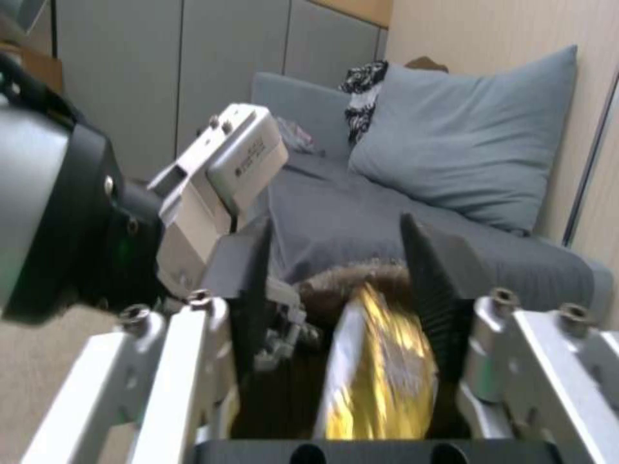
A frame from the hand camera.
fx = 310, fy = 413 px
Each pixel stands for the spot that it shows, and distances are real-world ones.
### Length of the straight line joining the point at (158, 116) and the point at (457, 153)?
141.2 centimetres

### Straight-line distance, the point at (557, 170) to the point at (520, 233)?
21.2 centimetres

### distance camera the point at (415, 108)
109.4 centimetres

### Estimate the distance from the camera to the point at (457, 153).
93.1 centimetres

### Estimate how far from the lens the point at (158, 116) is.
159.5 centimetres

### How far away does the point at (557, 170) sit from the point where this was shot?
89.7 centimetres

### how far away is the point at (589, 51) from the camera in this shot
82.8 centimetres

